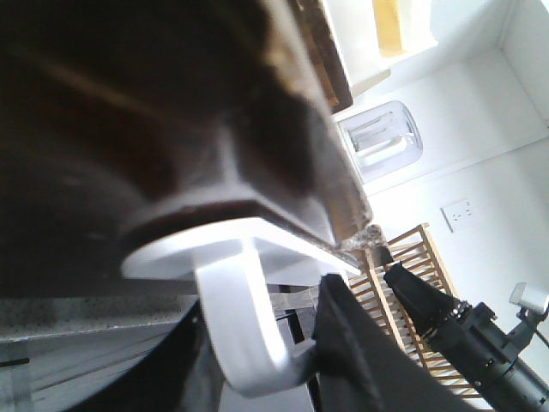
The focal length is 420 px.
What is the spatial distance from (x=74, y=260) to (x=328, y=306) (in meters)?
0.057

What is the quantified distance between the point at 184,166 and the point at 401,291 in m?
0.438

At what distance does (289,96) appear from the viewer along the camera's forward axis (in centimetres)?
7.0

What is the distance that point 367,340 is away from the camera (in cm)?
8.3

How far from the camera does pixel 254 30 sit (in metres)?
0.055

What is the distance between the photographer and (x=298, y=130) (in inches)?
3.09

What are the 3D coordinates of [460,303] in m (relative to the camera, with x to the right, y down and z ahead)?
(0.197, 0.122, 0.453)

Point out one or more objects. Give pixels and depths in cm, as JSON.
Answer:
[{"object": "white hook", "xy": [241, 318], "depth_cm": 8.9}]

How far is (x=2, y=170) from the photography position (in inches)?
2.46

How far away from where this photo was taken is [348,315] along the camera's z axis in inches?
3.64

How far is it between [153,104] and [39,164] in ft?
0.066

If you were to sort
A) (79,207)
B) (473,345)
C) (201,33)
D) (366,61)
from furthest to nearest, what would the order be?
(473,345), (366,61), (79,207), (201,33)

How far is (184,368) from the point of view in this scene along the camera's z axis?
7.2 cm

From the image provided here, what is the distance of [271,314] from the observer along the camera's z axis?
0.092 meters

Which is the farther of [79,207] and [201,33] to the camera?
[79,207]

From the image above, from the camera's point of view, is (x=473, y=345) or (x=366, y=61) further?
(x=473, y=345)

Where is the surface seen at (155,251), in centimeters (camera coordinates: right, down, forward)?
(-2.3, 1.2, 8.1)

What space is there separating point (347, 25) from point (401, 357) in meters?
0.260
